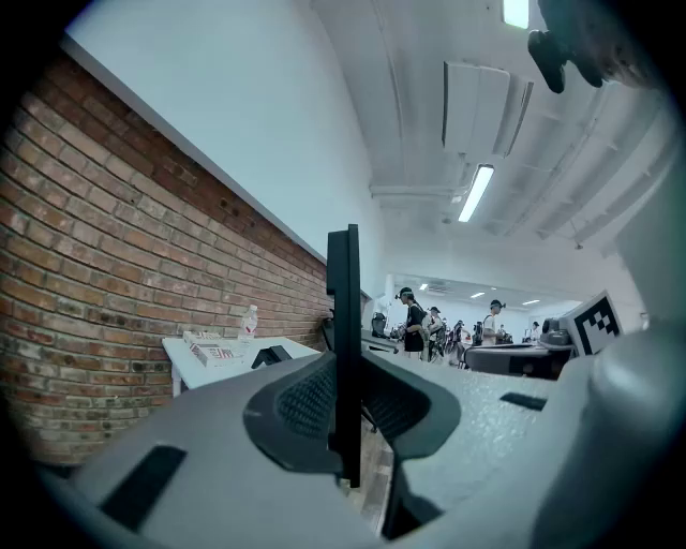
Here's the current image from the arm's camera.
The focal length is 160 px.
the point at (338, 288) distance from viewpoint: 0.104 m
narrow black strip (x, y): (344, 312)
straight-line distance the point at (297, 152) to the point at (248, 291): 0.852 m
